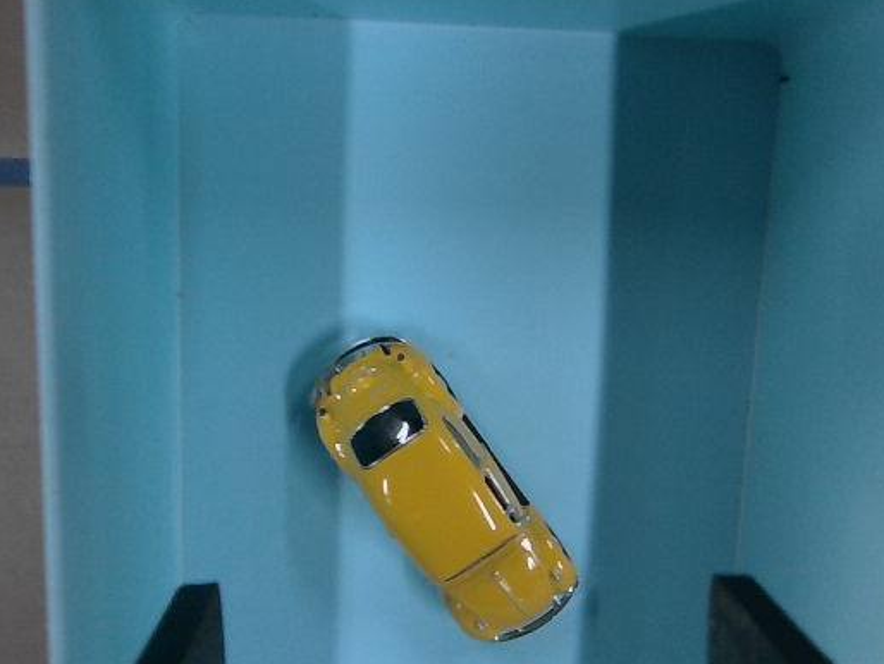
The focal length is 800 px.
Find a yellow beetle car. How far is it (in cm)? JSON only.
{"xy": [394, 429], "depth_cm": 26.8}
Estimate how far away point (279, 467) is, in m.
0.304
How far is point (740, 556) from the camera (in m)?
0.316
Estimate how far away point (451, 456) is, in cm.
26.5
